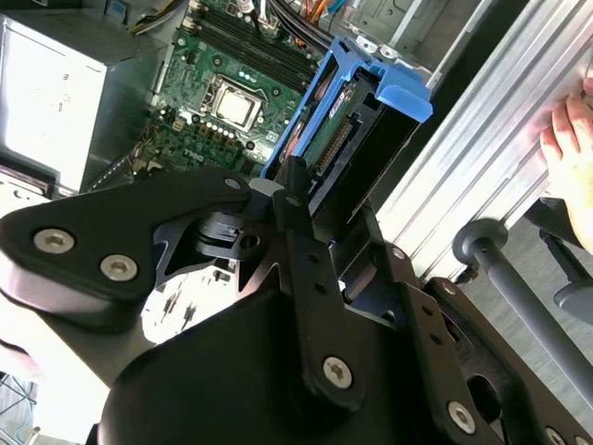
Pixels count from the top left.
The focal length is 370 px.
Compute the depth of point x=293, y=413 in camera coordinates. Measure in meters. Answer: 0.062m.
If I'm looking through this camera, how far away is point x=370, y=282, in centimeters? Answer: About 11.9cm from the camera.
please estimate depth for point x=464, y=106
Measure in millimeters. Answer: I'd say 452mm.
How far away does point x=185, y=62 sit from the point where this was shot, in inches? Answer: 16.5in or so.
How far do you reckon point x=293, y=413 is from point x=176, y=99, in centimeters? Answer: That's roughly 44.3cm.
